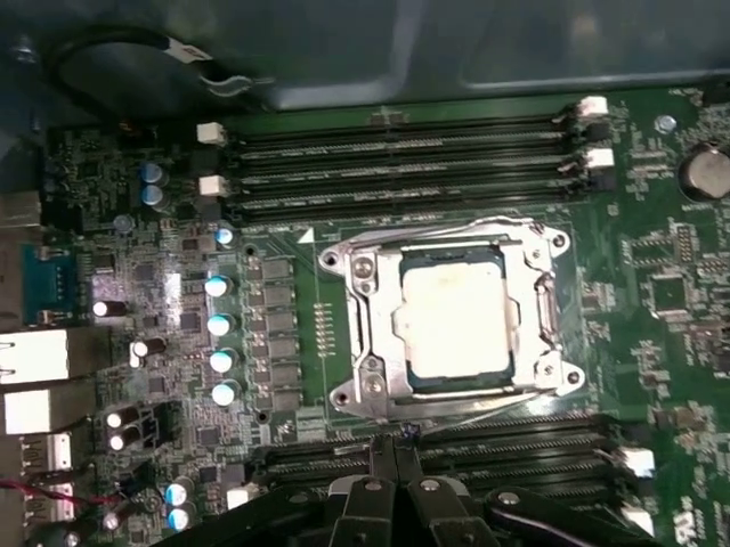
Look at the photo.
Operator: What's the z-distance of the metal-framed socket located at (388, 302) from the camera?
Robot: 17.9 cm
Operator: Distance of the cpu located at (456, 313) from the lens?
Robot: 17.8 cm
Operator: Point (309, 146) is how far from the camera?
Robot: 18.7 cm
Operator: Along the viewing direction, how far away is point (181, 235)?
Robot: 18.4 cm
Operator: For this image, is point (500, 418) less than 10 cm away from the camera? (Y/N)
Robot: N
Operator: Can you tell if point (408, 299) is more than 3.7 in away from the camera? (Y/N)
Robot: Y
